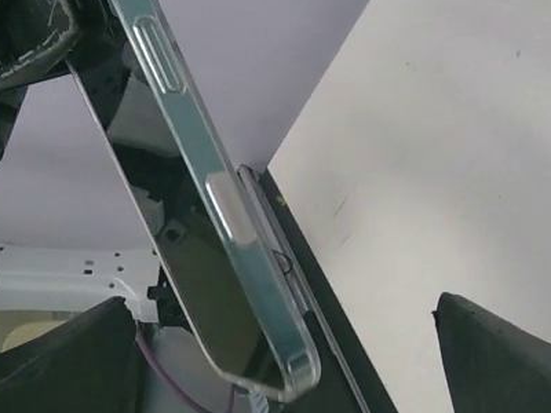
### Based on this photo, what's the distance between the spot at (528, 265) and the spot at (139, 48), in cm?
31.9 cm

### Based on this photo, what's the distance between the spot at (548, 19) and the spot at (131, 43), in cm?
40.3 cm

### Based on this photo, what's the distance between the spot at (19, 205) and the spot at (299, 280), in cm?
44.4 cm

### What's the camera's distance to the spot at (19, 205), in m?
0.779 m

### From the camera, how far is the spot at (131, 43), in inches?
5.1 in

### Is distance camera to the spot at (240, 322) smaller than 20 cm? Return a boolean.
True

